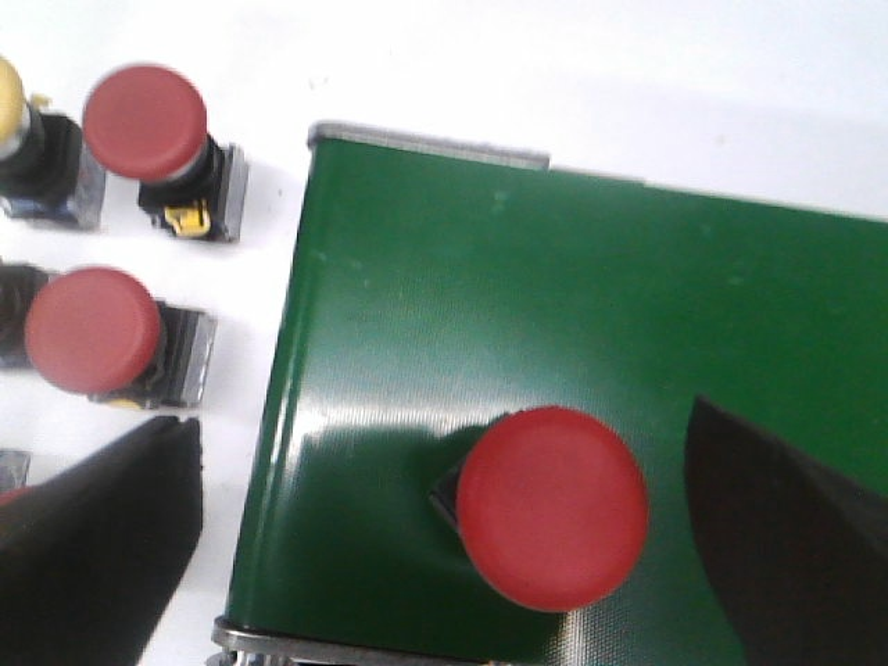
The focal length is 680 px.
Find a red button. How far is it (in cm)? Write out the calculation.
Pixel: (550, 496)
Endpoints: (461, 532), (644, 486)
Apparent span = √((644 − 461)² + (532 − 486)²) = 189 px
True span ≈ 3.9 cm
Depth = focal length × true span ÷ apparent span = 680 × 3.9 ÷ 189 = 14.0 cm
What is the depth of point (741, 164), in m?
0.304
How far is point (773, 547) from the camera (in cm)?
8.1
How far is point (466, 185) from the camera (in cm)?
22.3
